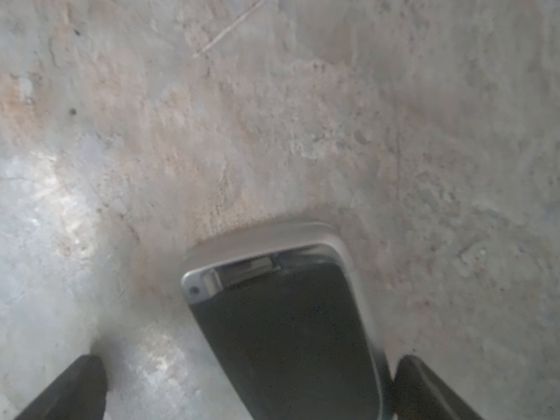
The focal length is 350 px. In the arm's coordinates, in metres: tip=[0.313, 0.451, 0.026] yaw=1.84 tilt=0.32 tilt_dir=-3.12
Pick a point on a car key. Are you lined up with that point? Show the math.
Car key: pixel (288, 343)
Where the gripper would land: (248, 366)
Gap right in the picture ≈ 0.010 m
Gap up in the picture ≈ 0.010 m
Picture right, in the arm's axes = (cos(yaw), sin(yaw)) = (cos(1.84), sin(1.84)) = (-0.266, 0.964)
Picture up, in the arm's axes = (-sin(yaw), cos(yaw)) = (-0.964, -0.266)
Move = gap right · picture right + gap up · picture up = 0.010 · (-0.266, 0.964) + 0.010 · (-0.964, -0.266) = (-0.012, 0.007) m
New position = tip + move = (0.313, 0.451) + (-0.012, 0.007) = (0.301, 0.458) m
Distance to move = √((-0.012)² + 0.007²) = 0.014 m
Lined up (within 0.02 m)? 0.014 < 0.02, so yes
